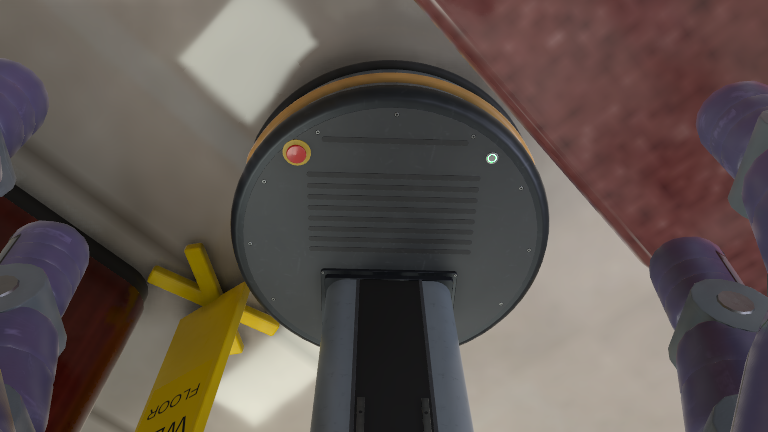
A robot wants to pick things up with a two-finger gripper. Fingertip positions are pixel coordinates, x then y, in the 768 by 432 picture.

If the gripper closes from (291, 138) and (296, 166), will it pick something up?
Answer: Yes

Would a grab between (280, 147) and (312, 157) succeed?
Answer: Yes

